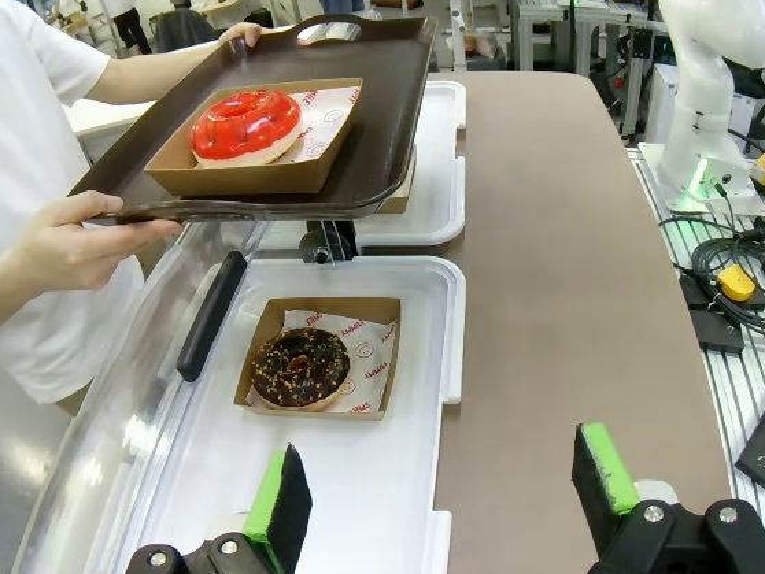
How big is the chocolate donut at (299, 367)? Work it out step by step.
Actual span ≈ 9.0 cm
Edges: (252, 369), (348, 369)
Apparent span = 348 − 252 = 96 px
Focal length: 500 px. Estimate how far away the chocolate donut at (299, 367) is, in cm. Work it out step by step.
Distance from the camera = focal length × actual span / apparent span = 500 × 9.0 / 96 = 46.9 cm
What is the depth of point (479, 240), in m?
0.589
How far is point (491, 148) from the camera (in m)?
0.725
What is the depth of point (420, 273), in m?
0.534
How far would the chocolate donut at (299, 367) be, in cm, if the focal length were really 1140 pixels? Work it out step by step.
Distance from the camera = focal length × actual span / apparent span = 1140 × 9.0 / 96 = 106.9 cm
